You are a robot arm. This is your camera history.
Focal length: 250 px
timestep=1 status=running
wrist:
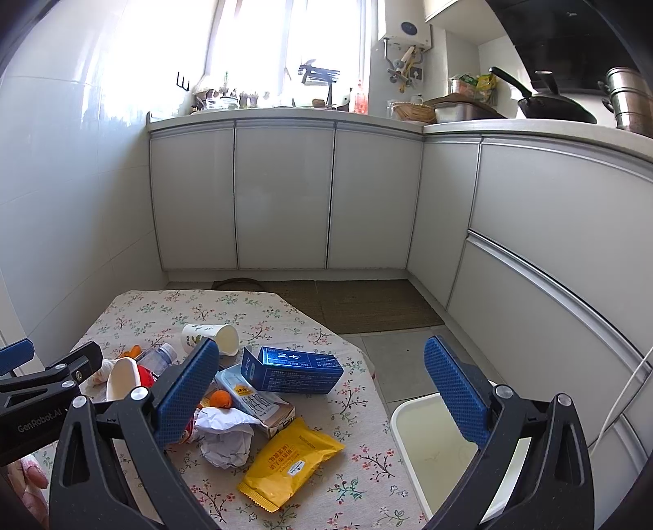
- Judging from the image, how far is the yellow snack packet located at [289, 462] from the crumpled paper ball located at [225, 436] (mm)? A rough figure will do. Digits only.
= 82
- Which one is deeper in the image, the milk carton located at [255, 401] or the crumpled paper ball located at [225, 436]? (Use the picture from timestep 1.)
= milk carton
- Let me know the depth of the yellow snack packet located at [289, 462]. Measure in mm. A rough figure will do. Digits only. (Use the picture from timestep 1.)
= 230
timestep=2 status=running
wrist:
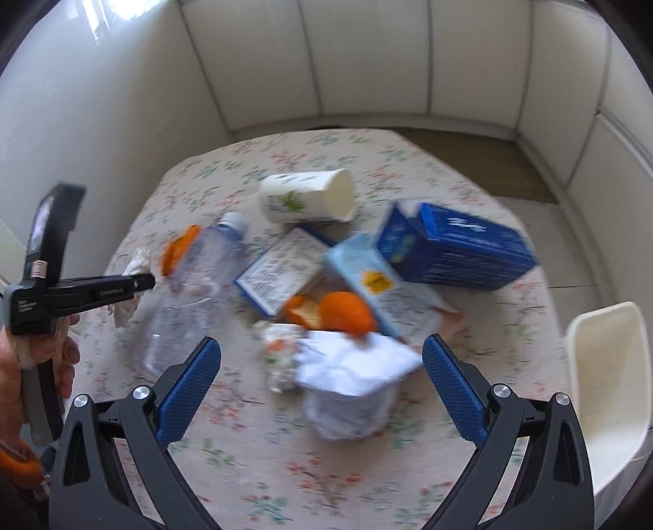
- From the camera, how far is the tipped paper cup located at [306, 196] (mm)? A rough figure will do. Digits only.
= 204
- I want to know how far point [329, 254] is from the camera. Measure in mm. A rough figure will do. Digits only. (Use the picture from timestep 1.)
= 1128
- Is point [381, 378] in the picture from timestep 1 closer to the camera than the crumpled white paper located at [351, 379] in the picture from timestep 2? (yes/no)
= No.
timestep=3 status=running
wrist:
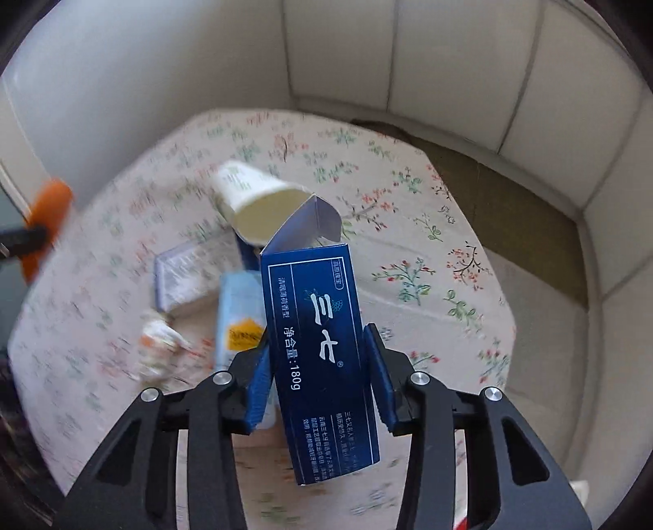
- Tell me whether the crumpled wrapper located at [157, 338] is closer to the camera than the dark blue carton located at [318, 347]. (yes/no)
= No.
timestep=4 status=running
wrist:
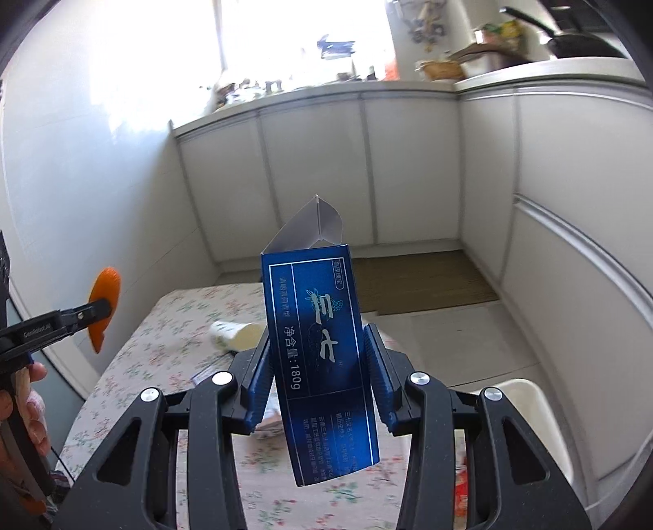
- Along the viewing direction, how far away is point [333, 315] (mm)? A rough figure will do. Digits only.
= 108
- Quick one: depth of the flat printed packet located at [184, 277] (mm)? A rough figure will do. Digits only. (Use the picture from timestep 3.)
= 192
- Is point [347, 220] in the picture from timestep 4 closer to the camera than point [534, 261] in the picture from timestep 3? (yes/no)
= No.
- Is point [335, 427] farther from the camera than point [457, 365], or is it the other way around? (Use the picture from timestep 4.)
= point [457, 365]
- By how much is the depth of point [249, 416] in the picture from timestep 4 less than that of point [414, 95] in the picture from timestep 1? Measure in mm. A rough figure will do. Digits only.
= 1229
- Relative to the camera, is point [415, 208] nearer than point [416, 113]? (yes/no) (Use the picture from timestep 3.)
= Yes.
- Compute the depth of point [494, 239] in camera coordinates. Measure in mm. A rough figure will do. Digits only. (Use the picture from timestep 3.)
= 543
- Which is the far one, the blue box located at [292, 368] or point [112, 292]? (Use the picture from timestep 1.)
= point [112, 292]
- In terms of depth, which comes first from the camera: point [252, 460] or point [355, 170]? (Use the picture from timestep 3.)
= point [252, 460]
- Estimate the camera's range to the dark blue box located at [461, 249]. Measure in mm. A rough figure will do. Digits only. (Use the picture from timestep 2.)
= 149
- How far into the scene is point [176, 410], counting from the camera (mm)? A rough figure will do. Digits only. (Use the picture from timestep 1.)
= 64
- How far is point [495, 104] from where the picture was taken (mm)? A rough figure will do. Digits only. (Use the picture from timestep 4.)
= 503
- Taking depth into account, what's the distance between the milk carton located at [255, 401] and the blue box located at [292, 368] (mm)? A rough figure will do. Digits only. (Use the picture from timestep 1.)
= 69
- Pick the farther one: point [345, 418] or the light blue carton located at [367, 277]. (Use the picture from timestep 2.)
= light blue carton located at [367, 277]
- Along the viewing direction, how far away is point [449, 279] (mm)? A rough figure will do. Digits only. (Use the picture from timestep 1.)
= 845
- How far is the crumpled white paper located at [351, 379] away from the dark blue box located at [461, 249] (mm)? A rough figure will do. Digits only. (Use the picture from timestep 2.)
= 109
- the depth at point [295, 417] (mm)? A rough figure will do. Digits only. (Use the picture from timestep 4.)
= 91
